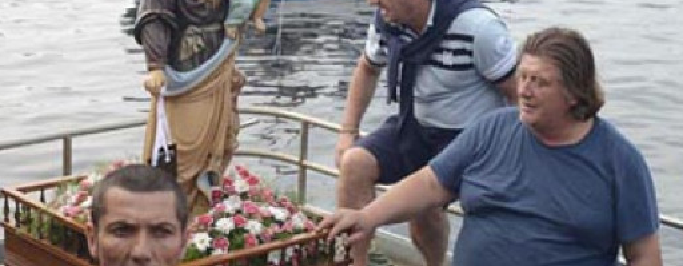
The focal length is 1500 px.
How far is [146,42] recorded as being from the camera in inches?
252

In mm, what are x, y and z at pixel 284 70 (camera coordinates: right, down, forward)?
(-734, -813, 19443)

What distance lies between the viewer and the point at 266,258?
19.7ft

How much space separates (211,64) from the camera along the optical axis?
21.4ft

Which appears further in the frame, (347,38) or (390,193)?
(347,38)

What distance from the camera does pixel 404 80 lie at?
613cm

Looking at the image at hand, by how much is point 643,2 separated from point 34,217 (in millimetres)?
21961

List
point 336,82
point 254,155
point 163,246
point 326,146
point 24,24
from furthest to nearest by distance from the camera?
point 24,24, point 336,82, point 326,146, point 254,155, point 163,246

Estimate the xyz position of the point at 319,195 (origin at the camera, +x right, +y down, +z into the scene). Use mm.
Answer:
(-190, 544, 13029)

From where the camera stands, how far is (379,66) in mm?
6372

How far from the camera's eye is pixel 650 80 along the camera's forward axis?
65.2ft

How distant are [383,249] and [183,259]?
185 cm

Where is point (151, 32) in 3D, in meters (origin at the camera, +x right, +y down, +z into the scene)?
(-0.81, -0.43, 6.39)

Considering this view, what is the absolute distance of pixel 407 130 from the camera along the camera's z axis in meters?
6.26

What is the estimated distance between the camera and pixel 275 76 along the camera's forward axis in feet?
62.3

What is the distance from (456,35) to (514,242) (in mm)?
1525

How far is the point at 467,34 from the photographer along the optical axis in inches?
232

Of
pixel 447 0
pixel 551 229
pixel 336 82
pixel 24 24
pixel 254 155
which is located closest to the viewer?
pixel 551 229

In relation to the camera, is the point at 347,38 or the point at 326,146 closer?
the point at 326,146

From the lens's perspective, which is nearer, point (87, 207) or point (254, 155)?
point (87, 207)

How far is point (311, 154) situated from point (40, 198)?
8451mm

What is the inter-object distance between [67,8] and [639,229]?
20.2 m

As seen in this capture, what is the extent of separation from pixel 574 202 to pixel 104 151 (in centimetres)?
1079
